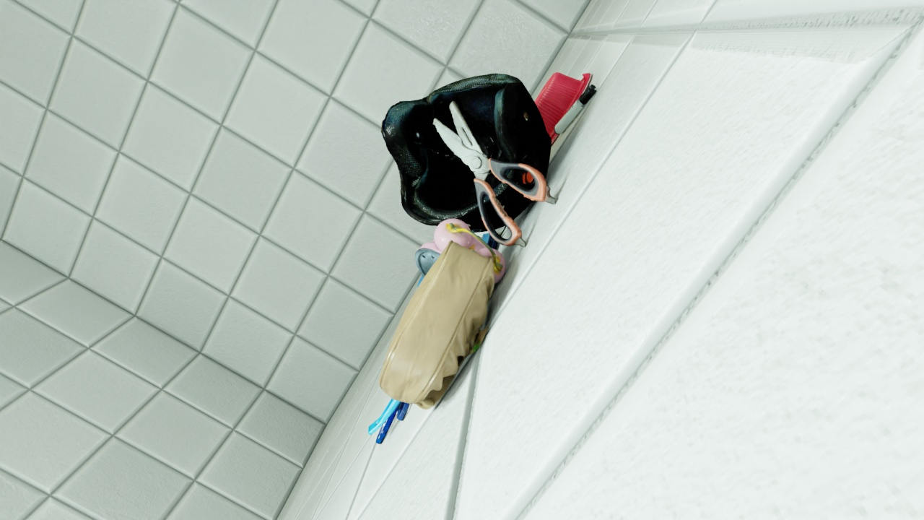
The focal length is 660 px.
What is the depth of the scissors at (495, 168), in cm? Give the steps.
Edge pixels: (451, 102), (525, 245)
True span across the line of sight ≈ 21.5 cm
Span in the image = √((525 - 451)² + (245 - 102)²) = 161 px
Distance from the camera = focal length · true span / span in the image = 660 · 21.5 / 161 = 88.1 cm
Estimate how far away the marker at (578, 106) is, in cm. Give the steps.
Edge pixels: (595, 85), (556, 133)
True span across the line of sight ≈ 10.5 cm
Span in the image = √((595 - 556)² + (133 - 85)²) = 62 px
Distance from the camera = focal length · true span / span in the image = 660 · 10.5 / 62 = 111.8 cm
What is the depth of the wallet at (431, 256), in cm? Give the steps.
Edge pixels: (416, 267), (489, 236)
True span across the line of sight ≈ 13.4 cm
Span in the image = √((489 - 416)² + (267 - 236)²) = 79 px
Distance from the camera = focal length · true span / span in the image = 660 · 13.4 / 79 = 111.9 cm
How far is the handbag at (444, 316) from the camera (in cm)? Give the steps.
Edge pixels: (474, 251), (404, 402)
True span across the line of sight ≈ 20.3 cm
Span in the image = √((474 - 404)² + (402 - 251)²) = 166 px
Distance from the camera = focal length · true span / span in the image = 660 · 20.3 / 166 = 80.7 cm
